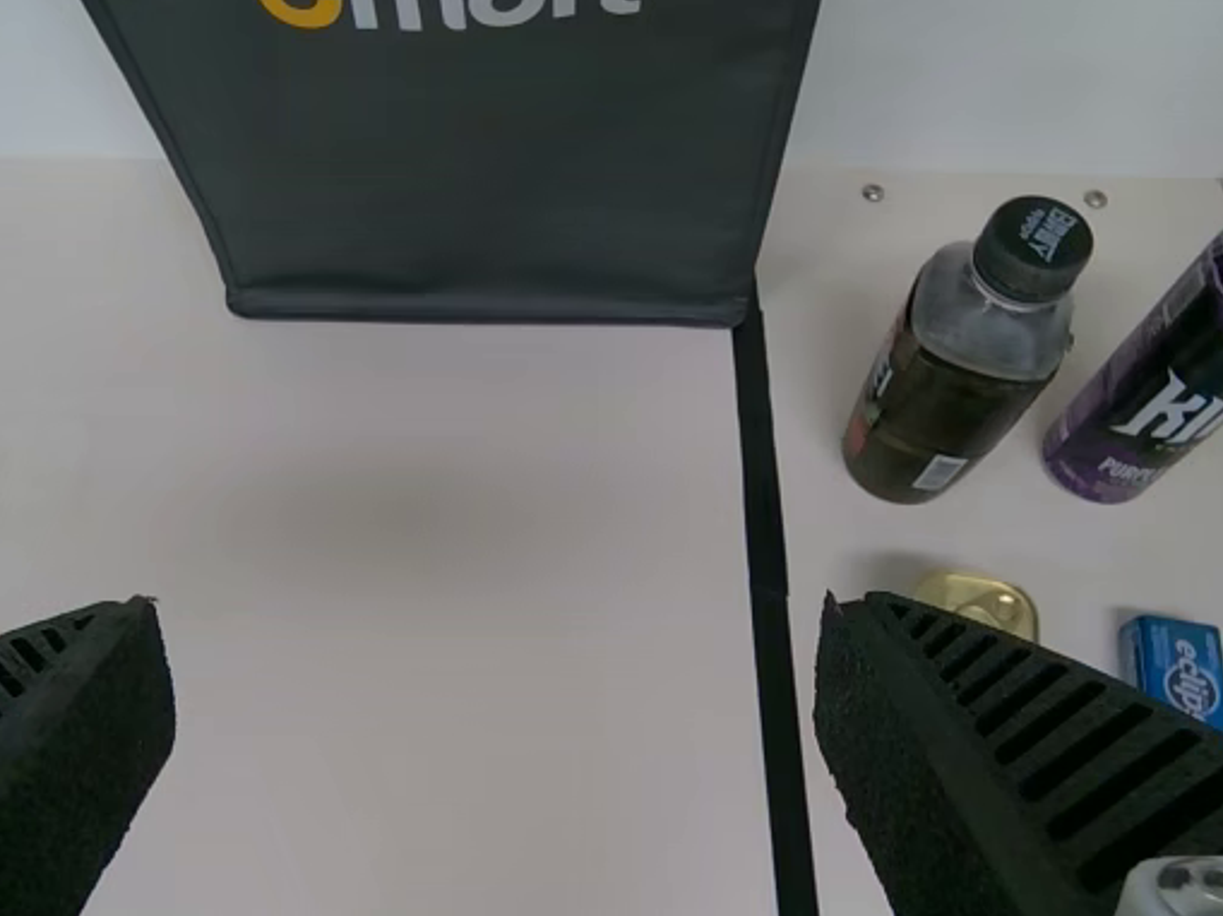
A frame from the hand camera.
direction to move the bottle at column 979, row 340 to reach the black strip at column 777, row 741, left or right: left
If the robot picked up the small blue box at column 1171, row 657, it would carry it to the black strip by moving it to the left in the frame.
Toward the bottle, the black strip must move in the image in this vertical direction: up.
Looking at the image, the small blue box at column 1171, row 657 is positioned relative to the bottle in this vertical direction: down.
